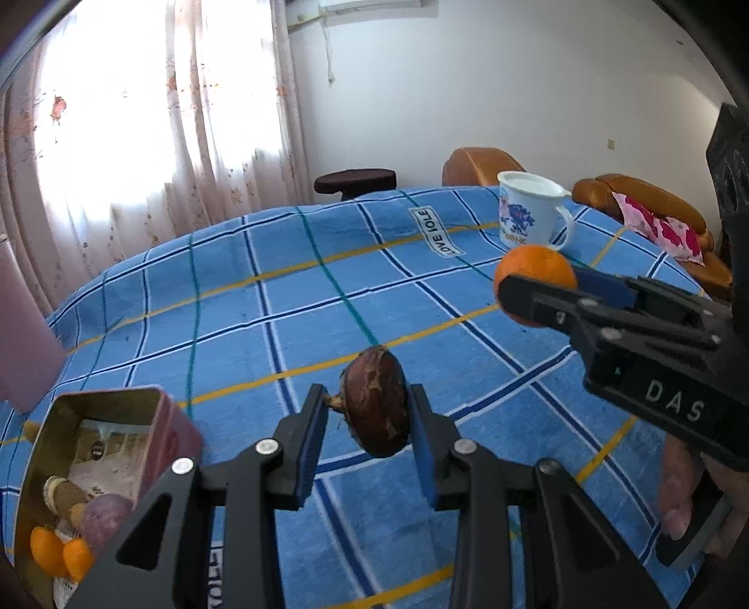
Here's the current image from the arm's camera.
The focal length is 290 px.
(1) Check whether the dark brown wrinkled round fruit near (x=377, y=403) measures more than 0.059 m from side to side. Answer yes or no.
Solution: No.
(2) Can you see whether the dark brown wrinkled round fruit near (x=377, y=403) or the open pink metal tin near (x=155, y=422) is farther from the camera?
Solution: Farther: the open pink metal tin
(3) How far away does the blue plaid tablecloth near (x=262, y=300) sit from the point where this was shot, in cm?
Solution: About 28.8 cm.
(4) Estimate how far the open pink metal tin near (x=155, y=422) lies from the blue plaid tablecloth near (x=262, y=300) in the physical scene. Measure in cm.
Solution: Around 18.8 cm.
